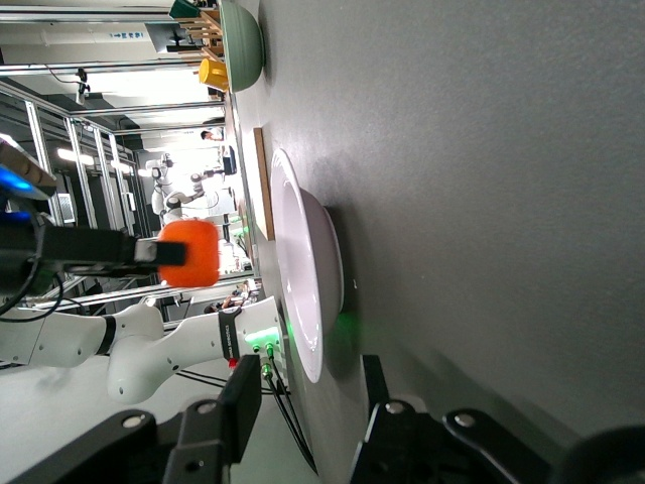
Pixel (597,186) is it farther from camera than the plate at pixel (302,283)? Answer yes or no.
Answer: no
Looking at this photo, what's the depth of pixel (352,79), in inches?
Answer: Pixel (352,79) sits about 9.7 inches away.
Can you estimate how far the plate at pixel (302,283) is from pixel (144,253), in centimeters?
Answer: Somewhere around 16.9 centimeters.
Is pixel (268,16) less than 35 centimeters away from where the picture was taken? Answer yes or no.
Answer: no
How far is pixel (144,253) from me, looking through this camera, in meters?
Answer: Around 0.404 meters.
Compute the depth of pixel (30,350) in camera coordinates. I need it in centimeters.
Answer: It's about 72.6 centimeters away.
